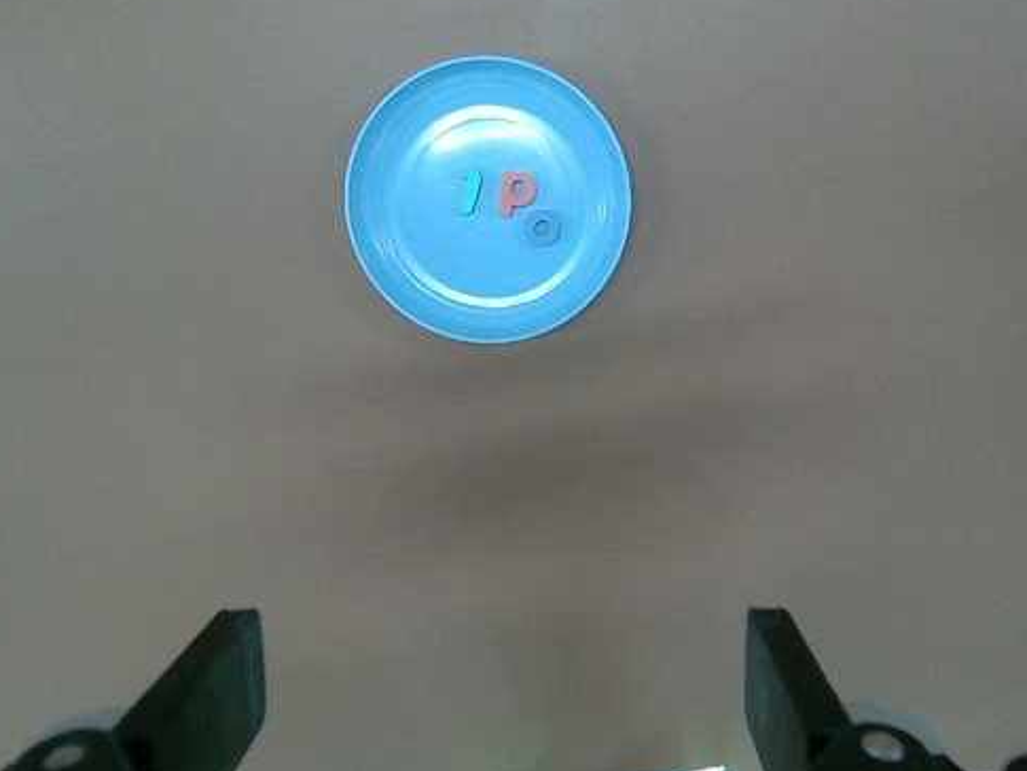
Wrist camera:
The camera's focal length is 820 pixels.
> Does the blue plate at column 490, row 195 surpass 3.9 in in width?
Yes
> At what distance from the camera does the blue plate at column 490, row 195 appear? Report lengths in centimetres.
That's 58.3 cm.
